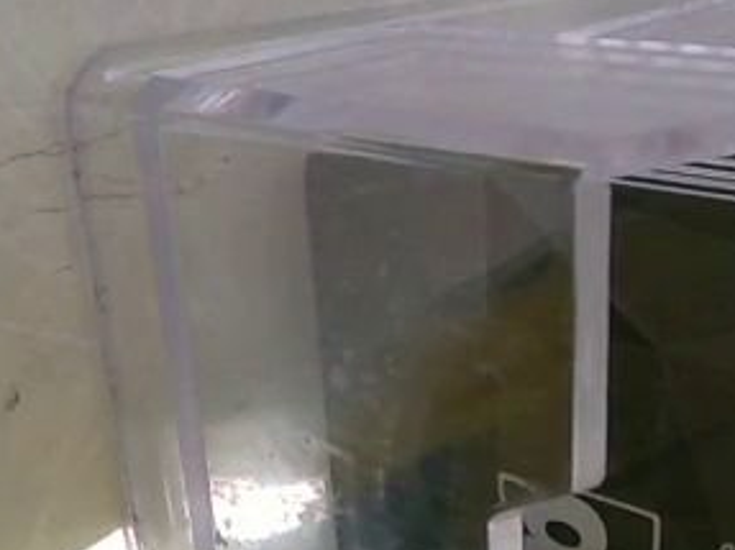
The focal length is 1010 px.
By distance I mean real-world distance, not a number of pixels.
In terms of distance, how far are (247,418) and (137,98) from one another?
0.04 metres

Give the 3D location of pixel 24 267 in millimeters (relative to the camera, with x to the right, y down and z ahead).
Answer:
(-30, -1, 89)

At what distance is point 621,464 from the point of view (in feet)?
0.27

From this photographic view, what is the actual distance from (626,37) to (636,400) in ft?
0.16

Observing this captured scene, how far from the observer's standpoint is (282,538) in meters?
0.11

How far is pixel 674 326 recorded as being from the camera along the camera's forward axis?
76mm

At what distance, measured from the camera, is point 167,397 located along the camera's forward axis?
0.327ft

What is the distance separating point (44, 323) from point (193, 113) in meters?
0.02

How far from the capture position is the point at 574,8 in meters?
0.11

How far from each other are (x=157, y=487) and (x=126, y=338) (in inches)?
0.66

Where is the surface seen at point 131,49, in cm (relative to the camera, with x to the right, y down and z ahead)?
(-2.1, -2.0, 8.8)

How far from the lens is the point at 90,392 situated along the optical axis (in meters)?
0.10

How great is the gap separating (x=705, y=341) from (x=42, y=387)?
58 mm

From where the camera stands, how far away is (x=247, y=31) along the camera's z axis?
0.09 m

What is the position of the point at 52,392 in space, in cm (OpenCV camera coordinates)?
(-2.9, 1.1, 9.4)

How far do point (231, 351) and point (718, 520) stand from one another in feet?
0.16

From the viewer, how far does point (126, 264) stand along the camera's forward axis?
0.09 m

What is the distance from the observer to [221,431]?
10.3cm
